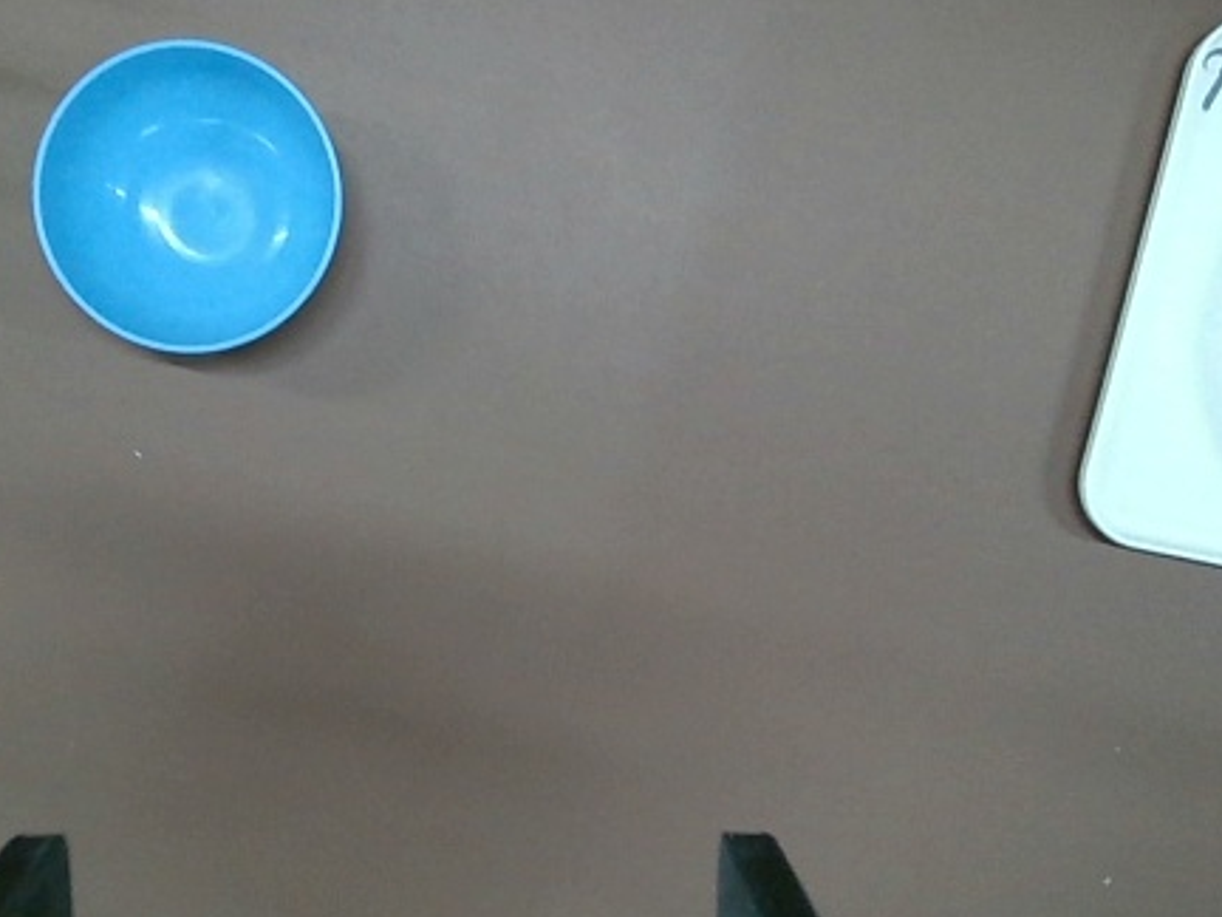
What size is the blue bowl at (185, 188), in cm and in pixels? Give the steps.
Actual size ≈ 13.5 cm
Edge pixels: (188, 41), (188, 352)
Size in pixels = 352 − 41 = 311 px
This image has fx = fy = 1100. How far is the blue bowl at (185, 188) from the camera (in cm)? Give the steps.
Depth = focal length × actual size / size in pixels = 1100 × 13.5 / 311 = 47.7 cm
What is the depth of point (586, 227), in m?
0.533
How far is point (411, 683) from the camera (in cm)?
55.4
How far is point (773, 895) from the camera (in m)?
0.128
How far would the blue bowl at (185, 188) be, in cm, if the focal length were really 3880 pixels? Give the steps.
Depth = focal length × actual size / size in pixels = 3880 × 13.5 / 311 = 168.4 cm
